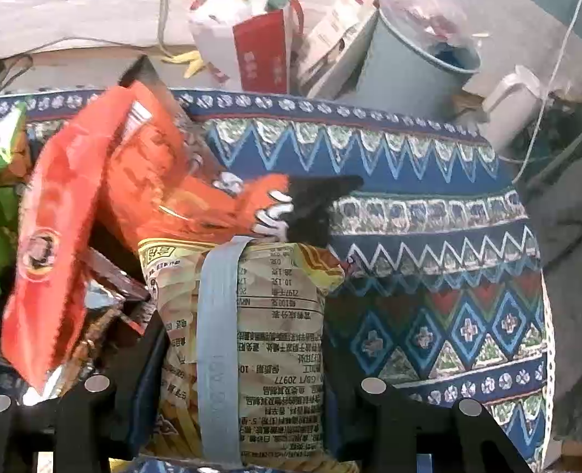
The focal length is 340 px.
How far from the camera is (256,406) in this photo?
0.252ft

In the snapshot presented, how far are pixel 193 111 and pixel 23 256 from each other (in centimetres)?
15.2

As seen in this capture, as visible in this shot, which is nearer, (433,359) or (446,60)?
(433,359)

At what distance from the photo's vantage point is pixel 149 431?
0.230 ft

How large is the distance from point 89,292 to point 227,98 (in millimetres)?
157

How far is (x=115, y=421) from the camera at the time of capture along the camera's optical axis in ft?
0.20

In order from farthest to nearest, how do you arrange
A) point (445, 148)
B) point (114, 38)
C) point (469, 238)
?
1. point (114, 38)
2. point (445, 148)
3. point (469, 238)

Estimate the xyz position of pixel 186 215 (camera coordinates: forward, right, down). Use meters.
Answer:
(0.131, -0.042, -0.008)

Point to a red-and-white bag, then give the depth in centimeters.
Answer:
(250, 41), 51.3 centimeters

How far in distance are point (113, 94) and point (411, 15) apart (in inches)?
22.12

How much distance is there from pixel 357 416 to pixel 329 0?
31.21 inches

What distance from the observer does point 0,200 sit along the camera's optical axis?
0.14m

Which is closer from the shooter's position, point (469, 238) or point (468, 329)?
point (468, 329)

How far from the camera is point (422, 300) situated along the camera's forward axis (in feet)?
0.70

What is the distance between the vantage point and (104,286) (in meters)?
0.15

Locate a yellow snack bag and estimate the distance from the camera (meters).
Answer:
(250, 337), 0.082 meters

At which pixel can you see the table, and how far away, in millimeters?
(441,266), 222 millimeters

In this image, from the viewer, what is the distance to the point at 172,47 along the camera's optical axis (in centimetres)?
72.3

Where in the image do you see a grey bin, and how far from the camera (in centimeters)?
[409, 58], 53.0 centimeters

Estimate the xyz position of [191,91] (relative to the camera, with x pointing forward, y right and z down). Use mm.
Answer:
(219, -68, -104)

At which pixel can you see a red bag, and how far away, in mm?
(57, 239), 115 mm

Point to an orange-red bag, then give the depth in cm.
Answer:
(172, 178), 14.0 cm

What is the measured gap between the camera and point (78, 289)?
5.67 inches
